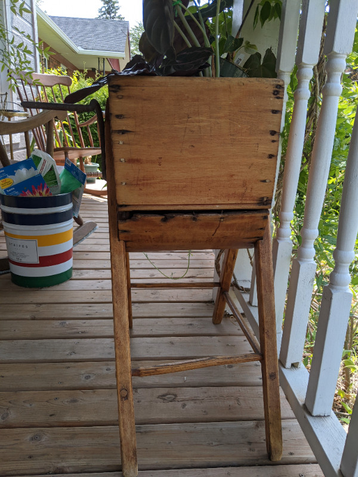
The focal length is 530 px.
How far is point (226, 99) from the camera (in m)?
1.309
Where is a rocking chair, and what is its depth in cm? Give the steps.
Position in the image: (63, 129)
Edge pixels: (32, 74), (105, 194)
Size in pixels = √((105 − 32)² + (194 − 74)²) = 140 px
True size ≈ 89.0 cm
Depth = focal length × true size / size in pixels = 530 × 89.0 / 140 = 336.9 cm
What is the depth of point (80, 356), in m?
1.653
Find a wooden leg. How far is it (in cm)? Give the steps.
Position in the image: (269, 346)
Edge pixels: (267, 225), (274, 459)
Size in pixels = √((274 − 267)² + (459 − 225)²) = 234 px
True size ≈ 62.7 cm
Depth = focal length × true size / size in pixels = 530 × 62.7 / 234 = 142.0 cm
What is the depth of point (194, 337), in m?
1.743
